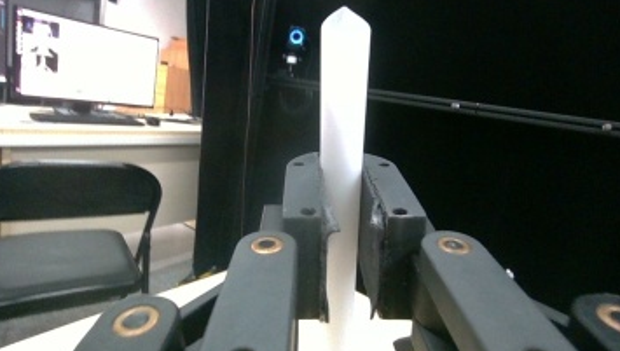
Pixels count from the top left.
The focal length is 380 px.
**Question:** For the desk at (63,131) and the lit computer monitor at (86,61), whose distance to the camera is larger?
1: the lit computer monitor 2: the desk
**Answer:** 1

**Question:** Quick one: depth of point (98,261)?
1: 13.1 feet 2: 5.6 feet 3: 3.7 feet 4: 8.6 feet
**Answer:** 3

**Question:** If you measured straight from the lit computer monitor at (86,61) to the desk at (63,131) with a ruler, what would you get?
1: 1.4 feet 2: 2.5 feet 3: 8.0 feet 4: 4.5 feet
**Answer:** 1

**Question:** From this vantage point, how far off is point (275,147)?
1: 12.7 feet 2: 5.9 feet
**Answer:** 2

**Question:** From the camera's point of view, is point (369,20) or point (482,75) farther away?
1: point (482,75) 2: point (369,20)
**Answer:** 2

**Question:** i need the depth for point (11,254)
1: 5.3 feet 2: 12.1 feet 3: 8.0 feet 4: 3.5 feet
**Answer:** 4

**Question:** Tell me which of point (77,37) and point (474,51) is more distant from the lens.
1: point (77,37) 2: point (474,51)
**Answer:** 1

